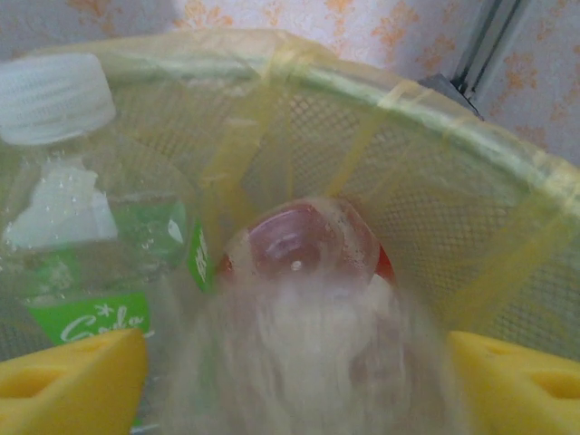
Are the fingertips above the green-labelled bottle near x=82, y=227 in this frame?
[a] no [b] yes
a
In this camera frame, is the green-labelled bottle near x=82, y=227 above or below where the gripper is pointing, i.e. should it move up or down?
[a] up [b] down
a
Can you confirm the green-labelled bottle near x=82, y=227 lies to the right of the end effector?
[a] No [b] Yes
a
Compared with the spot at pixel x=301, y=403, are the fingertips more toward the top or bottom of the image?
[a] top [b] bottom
a
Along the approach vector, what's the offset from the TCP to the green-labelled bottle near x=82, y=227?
23 mm
